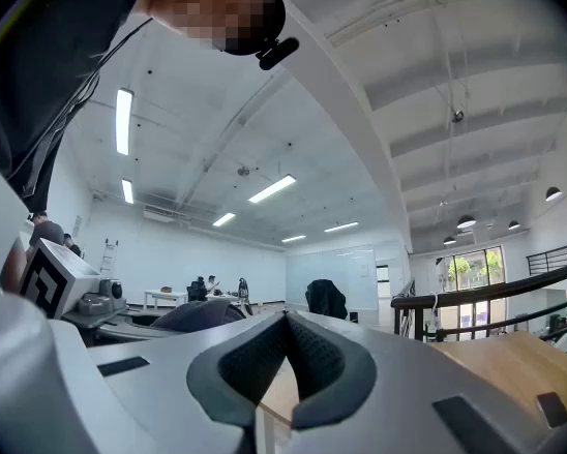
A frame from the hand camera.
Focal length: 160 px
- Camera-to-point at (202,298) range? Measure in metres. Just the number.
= 3.25
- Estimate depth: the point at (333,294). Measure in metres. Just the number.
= 2.01
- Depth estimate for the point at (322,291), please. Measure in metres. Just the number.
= 2.05
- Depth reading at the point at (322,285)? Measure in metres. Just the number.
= 2.06
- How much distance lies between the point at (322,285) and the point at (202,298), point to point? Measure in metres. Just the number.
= 2.89
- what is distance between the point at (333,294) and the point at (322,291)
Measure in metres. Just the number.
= 0.17
